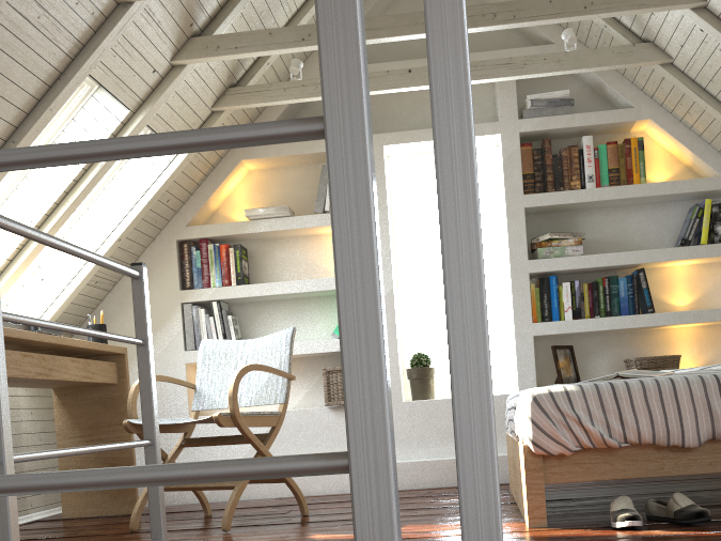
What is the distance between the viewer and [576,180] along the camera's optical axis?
4.91 metres

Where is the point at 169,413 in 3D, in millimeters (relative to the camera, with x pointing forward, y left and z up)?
(4954, 1016, -753)

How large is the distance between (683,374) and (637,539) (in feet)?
2.46

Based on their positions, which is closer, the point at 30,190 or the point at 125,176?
the point at 30,190

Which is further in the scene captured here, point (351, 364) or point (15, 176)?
point (15, 176)

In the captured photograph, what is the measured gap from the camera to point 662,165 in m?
5.04

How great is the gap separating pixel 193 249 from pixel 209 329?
44cm

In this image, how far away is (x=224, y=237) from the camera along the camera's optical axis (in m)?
5.11

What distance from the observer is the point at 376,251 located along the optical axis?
69cm

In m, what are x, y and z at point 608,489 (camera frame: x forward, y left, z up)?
(3.98, -1.08, -0.94)

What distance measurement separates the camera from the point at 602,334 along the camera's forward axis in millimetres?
4951

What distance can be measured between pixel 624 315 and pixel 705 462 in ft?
6.29

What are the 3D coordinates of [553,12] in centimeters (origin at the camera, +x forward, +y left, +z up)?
(384, -75, 98)

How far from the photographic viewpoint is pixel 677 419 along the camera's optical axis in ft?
9.38

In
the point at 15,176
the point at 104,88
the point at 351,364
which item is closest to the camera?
the point at 351,364

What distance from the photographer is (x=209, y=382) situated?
4091 mm

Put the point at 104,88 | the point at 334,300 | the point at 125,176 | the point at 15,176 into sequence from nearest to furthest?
the point at 104,88, the point at 15,176, the point at 125,176, the point at 334,300

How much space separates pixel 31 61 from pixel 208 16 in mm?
944

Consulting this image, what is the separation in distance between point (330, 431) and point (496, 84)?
1987 millimetres

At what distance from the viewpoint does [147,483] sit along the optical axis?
700 millimetres

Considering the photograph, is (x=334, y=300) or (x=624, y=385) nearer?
(x=624, y=385)

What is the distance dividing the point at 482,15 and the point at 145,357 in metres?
2.18

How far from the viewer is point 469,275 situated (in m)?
0.75
